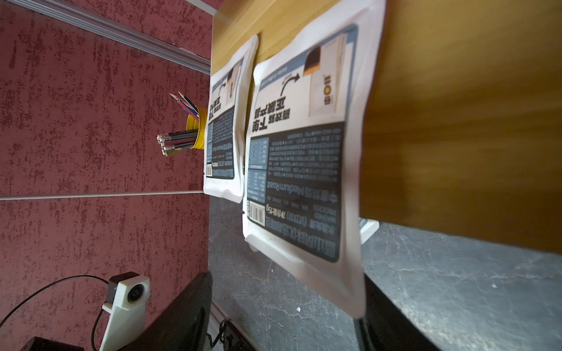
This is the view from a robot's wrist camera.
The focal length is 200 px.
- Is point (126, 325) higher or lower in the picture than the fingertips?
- lower
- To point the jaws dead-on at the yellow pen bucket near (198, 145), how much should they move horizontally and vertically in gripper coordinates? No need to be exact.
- left by 18 centimeters / down by 6 centimeters
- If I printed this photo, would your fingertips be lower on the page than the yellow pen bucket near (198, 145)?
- yes
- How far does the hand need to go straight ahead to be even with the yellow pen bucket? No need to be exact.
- 35 centimeters
